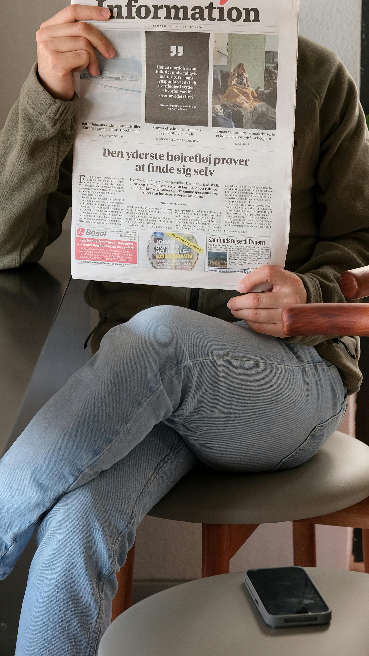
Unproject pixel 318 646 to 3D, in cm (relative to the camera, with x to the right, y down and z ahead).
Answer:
(11, 27, 70)

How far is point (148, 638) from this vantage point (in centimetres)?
70

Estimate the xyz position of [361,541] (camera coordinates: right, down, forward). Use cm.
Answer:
(41, 49, 188)

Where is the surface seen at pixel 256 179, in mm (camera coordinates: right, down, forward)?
(90, -185, 987)

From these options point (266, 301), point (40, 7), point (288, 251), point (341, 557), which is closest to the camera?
point (266, 301)

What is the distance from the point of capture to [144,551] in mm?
1754

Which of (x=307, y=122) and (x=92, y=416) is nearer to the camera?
(x=92, y=416)

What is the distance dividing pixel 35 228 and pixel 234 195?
33cm

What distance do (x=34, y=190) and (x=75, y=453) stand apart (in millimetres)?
405

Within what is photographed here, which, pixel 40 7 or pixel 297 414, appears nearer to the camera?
pixel 297 414

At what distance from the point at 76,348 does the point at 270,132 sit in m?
0.81

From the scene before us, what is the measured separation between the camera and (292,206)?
1.21 m

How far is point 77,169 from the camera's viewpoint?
40.3 inches

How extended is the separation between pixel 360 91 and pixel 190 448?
0.93 meters

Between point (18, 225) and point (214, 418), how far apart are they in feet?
1.34

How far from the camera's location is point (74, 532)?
33.9 inches

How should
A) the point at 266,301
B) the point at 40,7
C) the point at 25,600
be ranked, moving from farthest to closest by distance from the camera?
1. the point at 40,7
2. the point at 266,301
3. the point at 25,600

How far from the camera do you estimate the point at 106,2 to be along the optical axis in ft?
3.14

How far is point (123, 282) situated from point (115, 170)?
24 cm

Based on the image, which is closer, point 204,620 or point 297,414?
point 204,620

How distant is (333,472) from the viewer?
3.47 ft

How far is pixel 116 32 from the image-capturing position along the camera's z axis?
97 centimetres

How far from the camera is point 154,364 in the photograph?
35.7 inches
